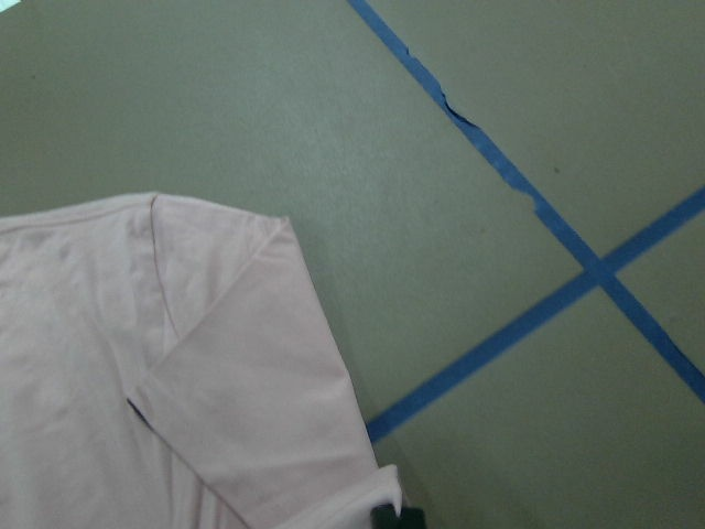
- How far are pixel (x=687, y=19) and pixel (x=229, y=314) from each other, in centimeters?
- Roughly 32.9cm in a straight line.
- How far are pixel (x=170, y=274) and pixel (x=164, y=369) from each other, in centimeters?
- Roughly 5.4cm in a straight line.
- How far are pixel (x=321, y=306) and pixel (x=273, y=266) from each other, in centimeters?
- Roughly 3.5cm in a straight line.
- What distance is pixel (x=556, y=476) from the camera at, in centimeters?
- Around 23.2cm.
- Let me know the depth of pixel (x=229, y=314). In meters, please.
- Pixel (x=229, y=314) sits about 0.273m away.
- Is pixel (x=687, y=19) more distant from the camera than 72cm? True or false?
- false
